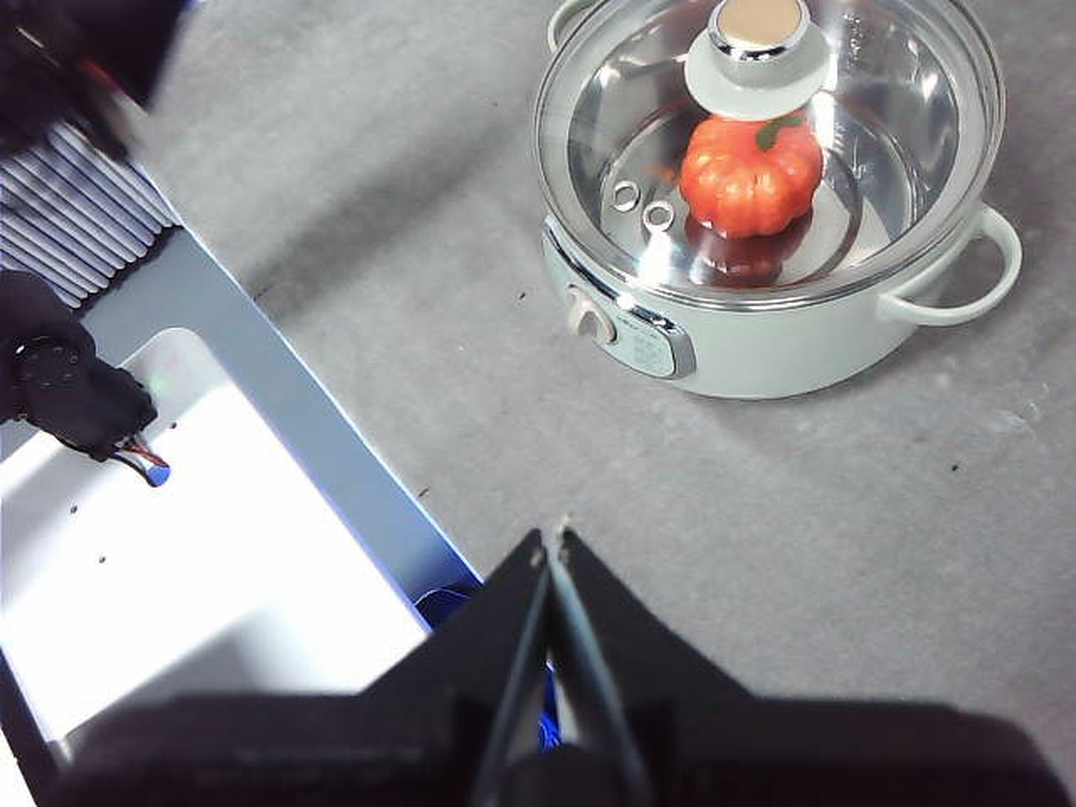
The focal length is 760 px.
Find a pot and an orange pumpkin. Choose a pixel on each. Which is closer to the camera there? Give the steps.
Pot: at (792, 337), depth ≈ 38.7 cm
Orange pumpkin: at (752, 174), depth ≈ 42.6 cm
Depths: 38.7 < 42.6
Answer: pot
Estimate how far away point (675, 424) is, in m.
0.492
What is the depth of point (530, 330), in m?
0.540
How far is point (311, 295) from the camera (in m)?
0.589
